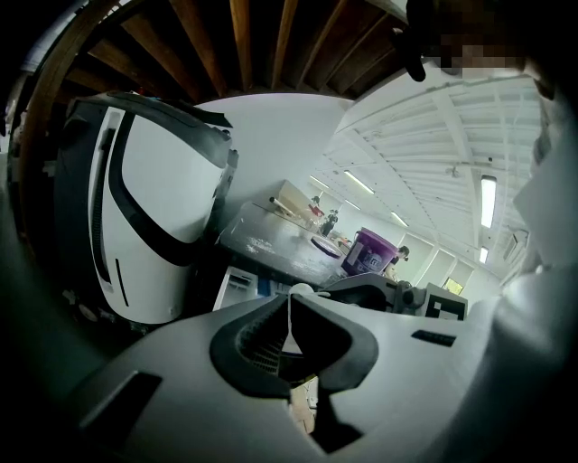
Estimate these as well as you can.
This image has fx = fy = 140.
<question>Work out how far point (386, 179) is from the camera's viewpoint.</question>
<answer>116.6 in</answer>
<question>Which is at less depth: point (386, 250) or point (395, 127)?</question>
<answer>Point (386, 250)</answer>
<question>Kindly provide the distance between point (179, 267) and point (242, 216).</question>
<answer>12.0 in</answer>
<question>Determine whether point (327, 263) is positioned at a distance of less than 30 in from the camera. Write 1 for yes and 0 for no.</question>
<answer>1</answer>
